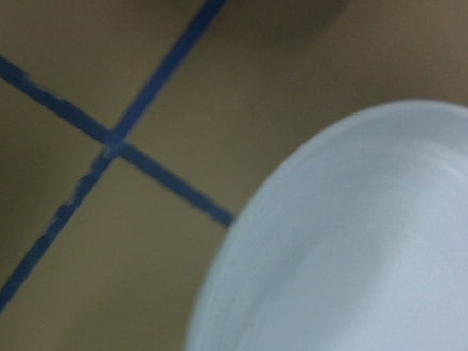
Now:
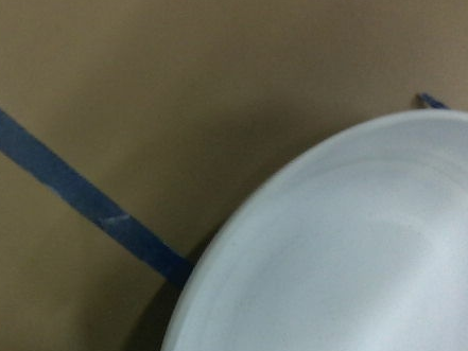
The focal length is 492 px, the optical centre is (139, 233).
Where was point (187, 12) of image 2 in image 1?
[253, 126]
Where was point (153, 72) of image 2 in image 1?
[235, 159]
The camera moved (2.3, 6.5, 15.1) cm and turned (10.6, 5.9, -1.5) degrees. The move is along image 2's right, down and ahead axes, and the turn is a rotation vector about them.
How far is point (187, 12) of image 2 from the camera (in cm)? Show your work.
Same point in image 1: (253, 126)
Lens distortion: small
Without the rotation = (253, 126) rotated by (-10.6, -5.9, 1.5) degrees = (200, 222)
Parallax in y = 222 - 12 = 210 px
Pixels from centre = 222 - 233 = -11 px
Depth = (focal length × move down - pixels from centre × move ahead) / parallax = (492 × 6.5 - (-11) × 15.1) / 210 = (3198 - (-166.1)) / 210 = 3364.1 / 210 = 16.0 cm
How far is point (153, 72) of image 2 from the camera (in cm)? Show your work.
Same point in image 1: (235, 159)
Lens distortion: small
Without the rotation = (235, 159) rotated by (-10.6, -5.9, 1.5) degrees = (183, 253)
Parallax in y = 253 - 72 = 181 px
Pixels from centre = 253 - 233 = 20 px
Depth = (focal length × move down - pixels from centre × move ahead) / parallax = (492 × 6.5 - 20 × 15.1) / 181 = (3198 - 302) / 181 = 2896 / 181 = 16.0 cm
